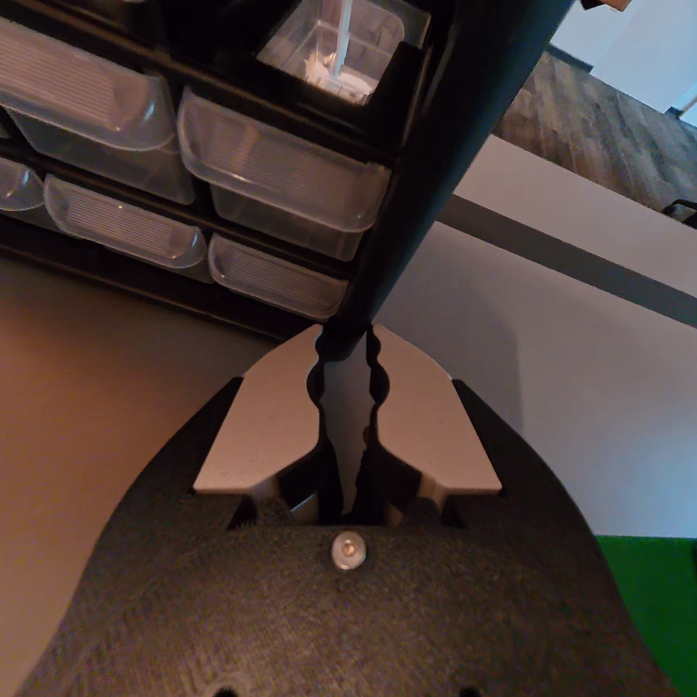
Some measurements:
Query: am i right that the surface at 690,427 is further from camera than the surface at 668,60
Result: no
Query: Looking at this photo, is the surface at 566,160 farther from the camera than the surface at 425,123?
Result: yes
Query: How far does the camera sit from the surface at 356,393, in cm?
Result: I'd say 16.4 centimeters.
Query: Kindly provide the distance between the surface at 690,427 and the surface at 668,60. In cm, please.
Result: 479.5 centimeters
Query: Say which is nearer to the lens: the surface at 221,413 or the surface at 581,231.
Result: The surface at 221,413 is closer.
